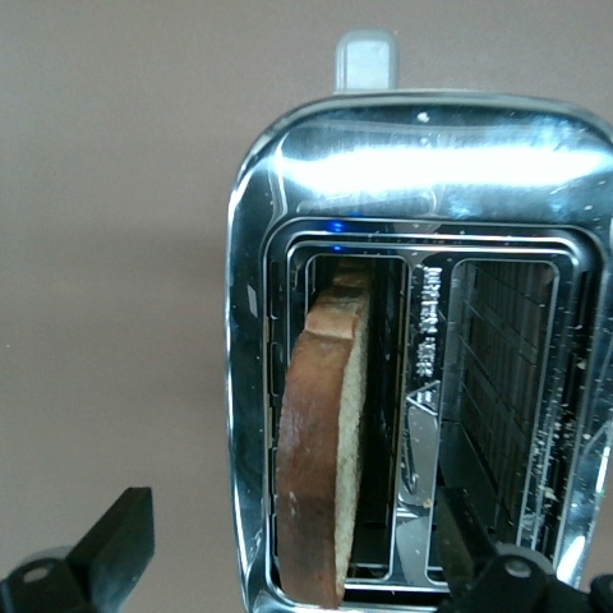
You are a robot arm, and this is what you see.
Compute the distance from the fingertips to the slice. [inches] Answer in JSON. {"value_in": 1.7}
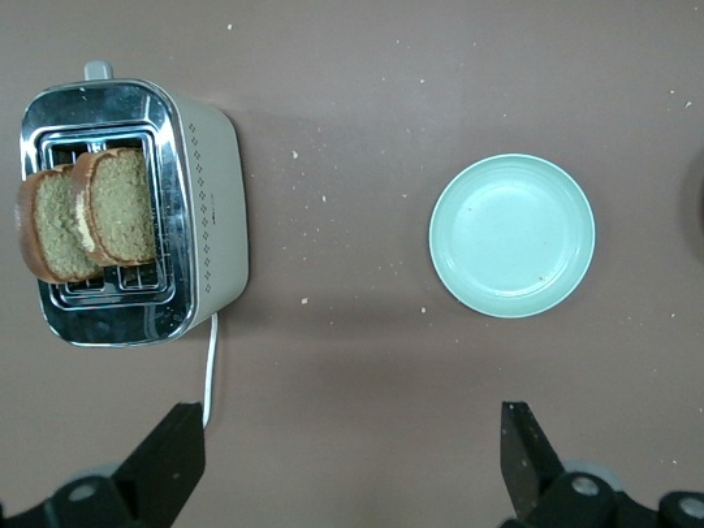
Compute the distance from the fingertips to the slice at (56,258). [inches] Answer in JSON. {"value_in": 15.3}
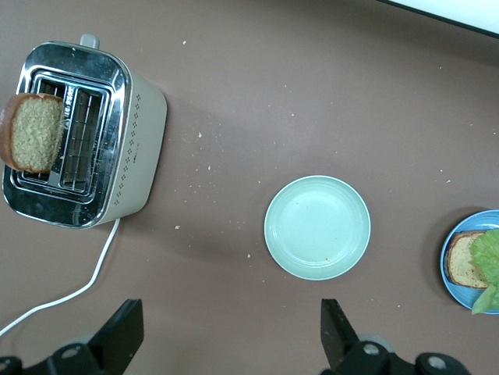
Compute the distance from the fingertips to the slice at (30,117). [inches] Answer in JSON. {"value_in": 15.0}
